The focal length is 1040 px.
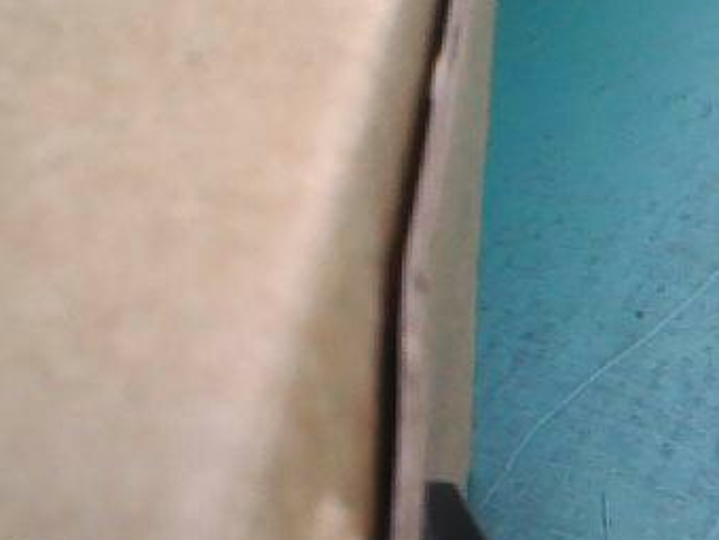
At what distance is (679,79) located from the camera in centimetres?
31.5

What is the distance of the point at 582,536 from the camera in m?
0.250

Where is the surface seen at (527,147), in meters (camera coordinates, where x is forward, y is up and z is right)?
(0.312, 0.037, 0.050)

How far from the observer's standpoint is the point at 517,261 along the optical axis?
11.53 inches

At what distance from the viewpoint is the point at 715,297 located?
27.7 cm

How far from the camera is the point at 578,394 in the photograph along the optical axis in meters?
0.269

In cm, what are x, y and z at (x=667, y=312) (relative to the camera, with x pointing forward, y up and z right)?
(27.7, -1.1, 8.2)

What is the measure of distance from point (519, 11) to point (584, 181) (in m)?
0.071

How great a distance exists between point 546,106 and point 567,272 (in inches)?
2.32

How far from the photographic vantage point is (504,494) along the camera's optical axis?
0.259m

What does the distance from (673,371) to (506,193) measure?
0.235 feet

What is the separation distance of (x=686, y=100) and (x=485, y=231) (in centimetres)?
7.3

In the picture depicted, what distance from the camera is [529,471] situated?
0.261 meters

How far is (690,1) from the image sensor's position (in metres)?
0.331

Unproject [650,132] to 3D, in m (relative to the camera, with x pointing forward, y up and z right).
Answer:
(0.307, 0.040, 0.085)

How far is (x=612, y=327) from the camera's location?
277mm
